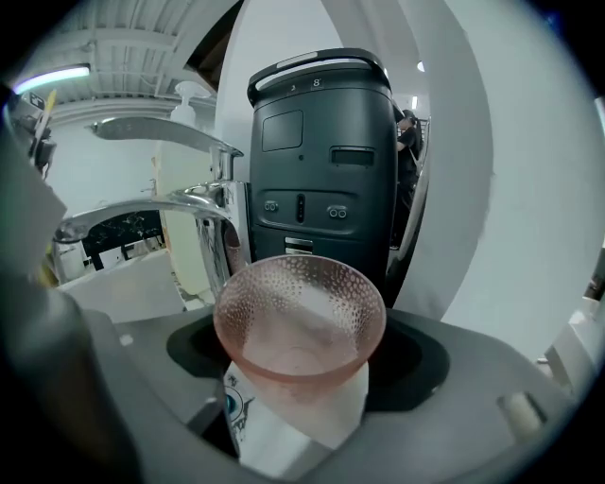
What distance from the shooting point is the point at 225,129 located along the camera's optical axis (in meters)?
0.546

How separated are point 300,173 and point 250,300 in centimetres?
40.3

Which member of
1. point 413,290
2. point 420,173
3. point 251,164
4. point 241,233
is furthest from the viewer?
point 420,173

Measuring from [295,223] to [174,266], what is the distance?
13.84 inches

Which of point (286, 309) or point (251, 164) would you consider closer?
point (286, 309)

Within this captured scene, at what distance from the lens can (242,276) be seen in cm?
9.3

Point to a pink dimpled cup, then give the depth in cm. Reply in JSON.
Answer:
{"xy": [301, 312], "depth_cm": 10.2}

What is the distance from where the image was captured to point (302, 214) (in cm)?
45.3

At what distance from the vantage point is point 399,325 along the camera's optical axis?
0.199 ft

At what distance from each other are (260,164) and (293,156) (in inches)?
5.40

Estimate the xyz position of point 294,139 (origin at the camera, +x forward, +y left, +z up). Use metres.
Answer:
(0.393, 0.027, 0.302)

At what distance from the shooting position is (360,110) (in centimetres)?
31.1

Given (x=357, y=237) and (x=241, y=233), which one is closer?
(x=241, y=233)

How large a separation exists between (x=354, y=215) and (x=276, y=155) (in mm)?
316

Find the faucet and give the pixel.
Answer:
(203, 203)

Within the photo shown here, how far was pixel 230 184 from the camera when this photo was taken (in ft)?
0.270

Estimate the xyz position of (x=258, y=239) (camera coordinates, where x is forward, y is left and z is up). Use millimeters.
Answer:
(549, 176, -11)

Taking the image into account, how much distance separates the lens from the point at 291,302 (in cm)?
10.3

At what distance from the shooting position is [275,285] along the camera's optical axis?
4.00 inches
